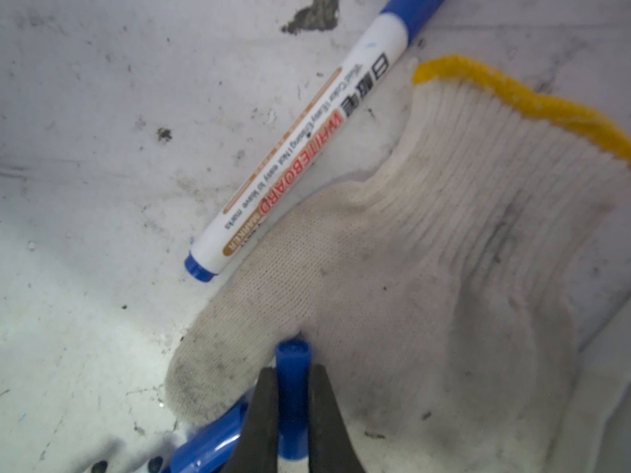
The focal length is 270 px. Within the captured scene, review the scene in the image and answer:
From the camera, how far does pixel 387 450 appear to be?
0.10 m

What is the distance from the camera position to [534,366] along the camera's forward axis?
99 mm

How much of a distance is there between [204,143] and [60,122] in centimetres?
6.0

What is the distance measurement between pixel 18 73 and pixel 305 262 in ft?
0.44

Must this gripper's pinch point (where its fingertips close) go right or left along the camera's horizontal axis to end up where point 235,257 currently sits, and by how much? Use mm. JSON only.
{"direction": "left", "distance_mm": 21}

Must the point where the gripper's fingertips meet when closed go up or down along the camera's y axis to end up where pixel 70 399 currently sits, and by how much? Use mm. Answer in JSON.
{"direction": "down", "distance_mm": 18}

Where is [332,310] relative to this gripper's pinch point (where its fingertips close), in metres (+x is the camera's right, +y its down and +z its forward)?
(0.016, -0.023, 0.005)

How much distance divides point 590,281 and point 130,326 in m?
0.18

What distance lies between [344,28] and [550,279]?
0.349ft

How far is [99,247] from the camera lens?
10.1cm

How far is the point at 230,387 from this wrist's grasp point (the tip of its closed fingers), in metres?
0.03

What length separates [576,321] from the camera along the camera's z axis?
10.7cm

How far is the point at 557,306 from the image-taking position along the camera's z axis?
3.84 inches

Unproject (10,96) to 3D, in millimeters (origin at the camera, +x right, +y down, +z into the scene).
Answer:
(-123, -53, 94)

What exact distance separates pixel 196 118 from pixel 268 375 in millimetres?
90

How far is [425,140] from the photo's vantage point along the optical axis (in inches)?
3.54

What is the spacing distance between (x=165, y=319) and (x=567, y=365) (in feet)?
0.48

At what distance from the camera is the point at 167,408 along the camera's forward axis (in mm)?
108

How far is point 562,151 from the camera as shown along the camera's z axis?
90mm

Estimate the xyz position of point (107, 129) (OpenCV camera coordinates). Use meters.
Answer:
(-0.082, -0.040, 0.096)

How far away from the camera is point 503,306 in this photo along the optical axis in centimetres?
9.6

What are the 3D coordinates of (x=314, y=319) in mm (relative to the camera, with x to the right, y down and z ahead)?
(-1, 28, 99)
